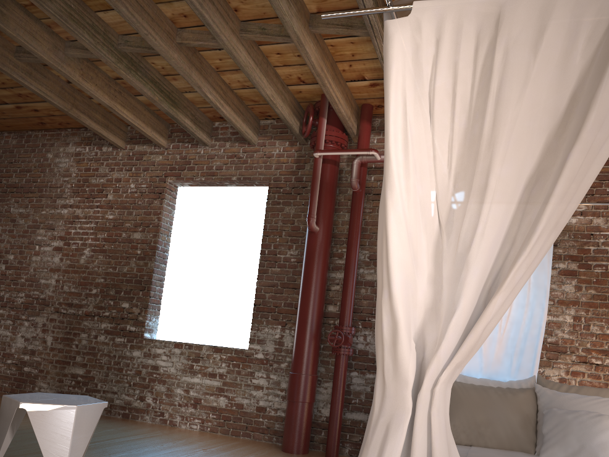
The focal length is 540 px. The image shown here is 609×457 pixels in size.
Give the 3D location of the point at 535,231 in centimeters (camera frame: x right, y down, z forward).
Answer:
(63, 1, 147)

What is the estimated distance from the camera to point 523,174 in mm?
1572

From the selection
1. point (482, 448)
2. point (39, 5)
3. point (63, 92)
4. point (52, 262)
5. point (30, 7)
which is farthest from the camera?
point (52, 262)

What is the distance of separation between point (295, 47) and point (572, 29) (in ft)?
11.0

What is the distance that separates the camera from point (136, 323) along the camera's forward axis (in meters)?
6.09

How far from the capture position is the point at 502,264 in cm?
159

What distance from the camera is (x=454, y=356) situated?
149 cm

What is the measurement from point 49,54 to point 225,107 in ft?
5.07

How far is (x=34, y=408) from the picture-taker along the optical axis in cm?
319

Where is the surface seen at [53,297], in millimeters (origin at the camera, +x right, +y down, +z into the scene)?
(-2989, 828, 6592)

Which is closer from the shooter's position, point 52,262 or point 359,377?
point 359,377

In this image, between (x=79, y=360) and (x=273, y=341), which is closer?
(x=273, y=341)

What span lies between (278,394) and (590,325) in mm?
2922

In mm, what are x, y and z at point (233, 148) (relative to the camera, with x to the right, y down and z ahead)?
(-784, -879, 6182)

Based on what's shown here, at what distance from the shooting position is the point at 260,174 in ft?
19.6

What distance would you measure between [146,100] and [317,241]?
2.50 metres

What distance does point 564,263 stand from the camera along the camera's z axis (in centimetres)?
466

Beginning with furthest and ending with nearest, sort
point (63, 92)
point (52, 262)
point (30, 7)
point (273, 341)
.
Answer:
point (52, 262) → point (63, 92) → point (273, 341) → point (30, 7)

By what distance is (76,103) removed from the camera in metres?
6.03

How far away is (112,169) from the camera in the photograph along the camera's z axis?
22.1ft

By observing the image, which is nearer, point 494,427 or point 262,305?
point 494,427

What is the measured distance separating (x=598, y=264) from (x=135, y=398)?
4798 millimetres

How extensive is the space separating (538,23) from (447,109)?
0.34m
